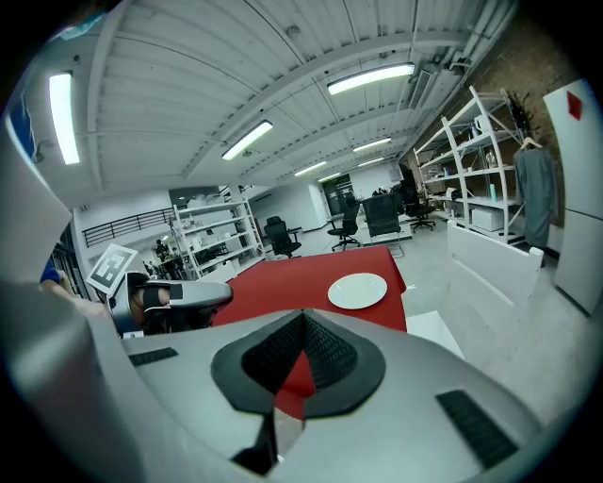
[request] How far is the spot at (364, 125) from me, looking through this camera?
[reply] 3.19 m
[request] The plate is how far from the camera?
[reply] 0.36 m
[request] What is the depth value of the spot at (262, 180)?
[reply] 5.15 m
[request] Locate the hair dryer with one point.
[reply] no hair dryer in this image
